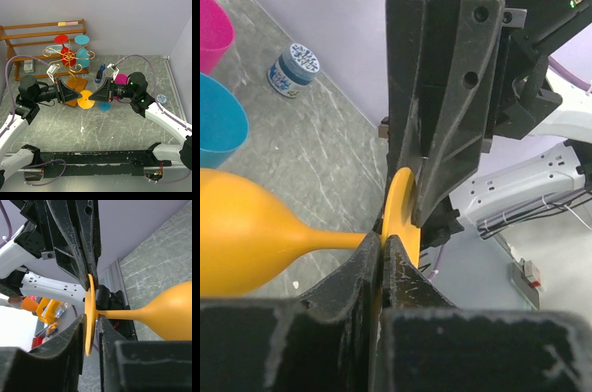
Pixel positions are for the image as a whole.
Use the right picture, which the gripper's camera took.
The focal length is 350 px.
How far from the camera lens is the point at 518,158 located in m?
0.81

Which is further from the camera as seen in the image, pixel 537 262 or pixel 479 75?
pixel 537 262

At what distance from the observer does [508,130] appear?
32.8 cm

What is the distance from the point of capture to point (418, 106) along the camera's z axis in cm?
19.2

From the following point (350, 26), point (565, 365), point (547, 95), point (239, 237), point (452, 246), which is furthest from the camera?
point (452, 246)

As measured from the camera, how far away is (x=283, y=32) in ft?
2.29

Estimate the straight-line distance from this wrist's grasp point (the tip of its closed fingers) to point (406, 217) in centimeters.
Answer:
3.1

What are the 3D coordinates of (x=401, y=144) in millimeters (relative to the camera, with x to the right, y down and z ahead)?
(3, -27, 185)

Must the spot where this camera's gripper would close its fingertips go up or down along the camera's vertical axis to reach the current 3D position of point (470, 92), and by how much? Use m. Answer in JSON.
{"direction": "up", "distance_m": 0.072}

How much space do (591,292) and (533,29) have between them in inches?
44.83

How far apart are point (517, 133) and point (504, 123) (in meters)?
0.02

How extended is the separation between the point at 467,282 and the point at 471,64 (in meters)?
0.66

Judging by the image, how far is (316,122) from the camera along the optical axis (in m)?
0.65

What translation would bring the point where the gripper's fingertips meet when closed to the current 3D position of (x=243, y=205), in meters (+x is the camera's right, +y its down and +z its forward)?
(-0.072, -0.014, 0.027)

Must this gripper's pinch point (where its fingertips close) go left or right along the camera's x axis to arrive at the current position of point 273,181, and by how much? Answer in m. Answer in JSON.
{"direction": "left", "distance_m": 0.174}

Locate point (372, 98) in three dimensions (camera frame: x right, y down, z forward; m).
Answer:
(-0.053, -0.222, 0.804)

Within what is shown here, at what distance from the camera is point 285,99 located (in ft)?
2.03

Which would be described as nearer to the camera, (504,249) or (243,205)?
(243,205)

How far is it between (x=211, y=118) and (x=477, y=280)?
65.9 cm

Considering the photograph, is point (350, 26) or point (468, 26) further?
point (350, 26)

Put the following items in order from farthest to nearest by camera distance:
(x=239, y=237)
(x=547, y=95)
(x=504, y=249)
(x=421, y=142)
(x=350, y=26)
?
(x=504, y=249), (x=350, y=26), (x=547, y=95), (x=421, y=142), (x=239, y=237)

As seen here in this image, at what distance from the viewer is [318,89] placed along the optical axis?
70.1 cm

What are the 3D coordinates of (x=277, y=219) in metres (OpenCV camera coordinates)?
(-0.061, 0.012, 0.181)

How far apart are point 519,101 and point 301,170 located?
371mm

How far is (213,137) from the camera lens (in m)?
0.34

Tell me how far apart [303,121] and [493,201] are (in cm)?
35.4

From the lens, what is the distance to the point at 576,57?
2.125ft
